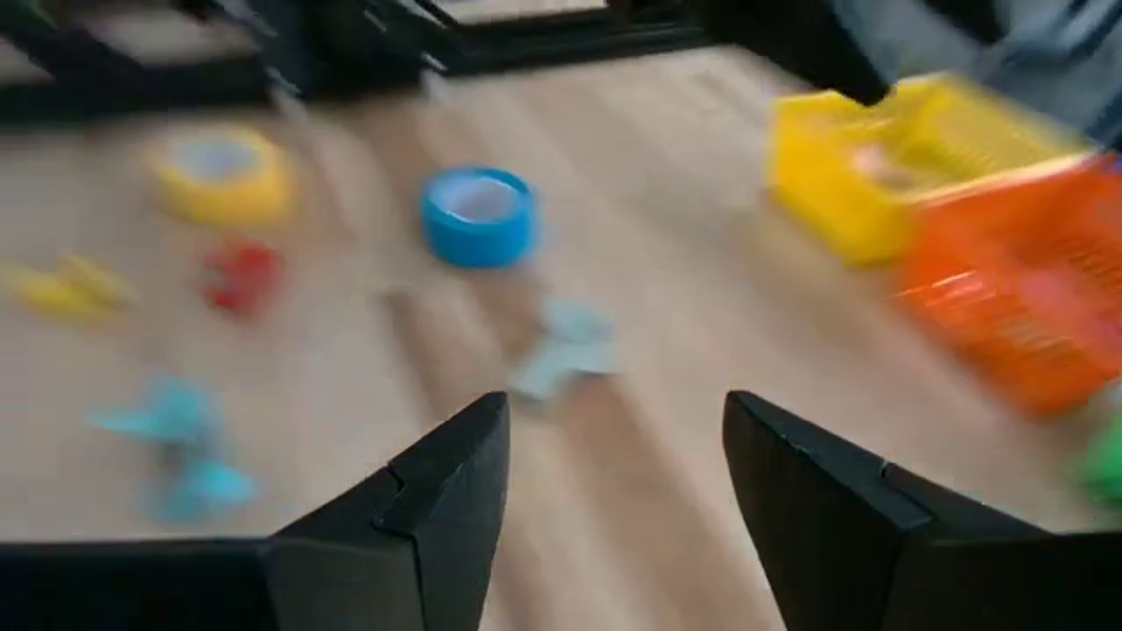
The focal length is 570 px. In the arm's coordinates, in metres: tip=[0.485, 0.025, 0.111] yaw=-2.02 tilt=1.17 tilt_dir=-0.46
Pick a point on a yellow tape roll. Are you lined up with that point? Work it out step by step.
Yellow tape roll: pixel (221, 176)
Where the gripper would land, going straight down: (594, 625)
Error right in the picture ≈ -0.205 m
Error up in the picture ≈ 0.216 m
Picture right, in the arm's axes = (cos(yaw), sin(yaw)) = (cos(-2.02), sin(-2.02)) = (-0.434, -0.901)
Picture up, in the arm's axes = (-sin(yaw), cos(yaw)) = (0.901, -0.434)
Move = error right * picture right + error up * picture up = -0.205 * (-0.434, -0.901) + 0.216 * (0.901, -0.434) = (0.284, 0.091) m
Target = tip + move = (0.485, 0.025) + (0.284, 0.091) = (0.769, 0.116) m
Distance to move = sqrt(0.284^2 + 0.091^2) = 0.298 m
Lined up (within 0.02 m)? 0.298 >= 0.02, so no
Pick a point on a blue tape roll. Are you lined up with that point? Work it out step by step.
Blue tape roll: pixel (477, 214)
Where the gripper would land, going straight down: (594, 625)
Error right in the picture ≈ -0.061 m
Error up in the picture ≈ 0.201 m
Picture right, in the arm's axes = (cos(yaw), sin(yaw)) = (cos(-2.02), sin(-2.02)) = (-0.434, -0.901)
Picture up, in the arm's axes = (-sin(yaw), cos(yaw)) = (0.901, -0.434)
Move = error right * picture right + error up * picture up = -0.061 * (-0.434, -0.901) + 0.201 * (0.901, -0.434) = (0.208, -0.032) m
Target = tip + move = (0.485, 0.025) + (0.208, -0.032) = (0.693, -0.007) m
Distance to move = sqrt(0.208^2 + (-0.032)^2) = 0.210 m
Lined up (within 0.02 m)? 0.210 >= 0.02, so no
